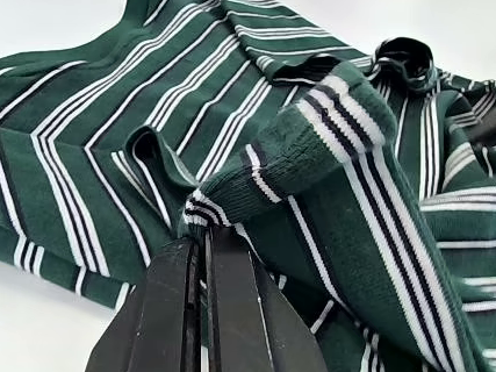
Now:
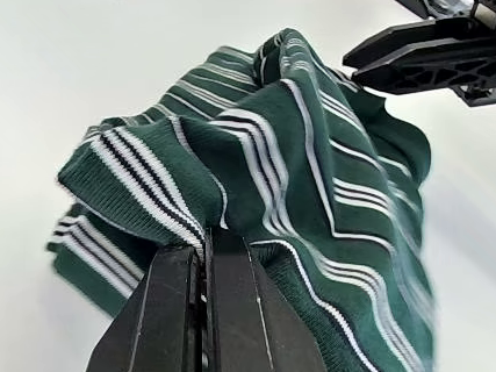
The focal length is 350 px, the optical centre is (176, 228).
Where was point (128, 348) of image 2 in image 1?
on the gripper
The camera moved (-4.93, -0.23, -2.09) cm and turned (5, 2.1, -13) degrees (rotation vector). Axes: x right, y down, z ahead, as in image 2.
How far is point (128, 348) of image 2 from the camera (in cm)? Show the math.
Match in image 1: it moves with the camera, so can't triangulate
Estimated depth ≈ 6.0 cm
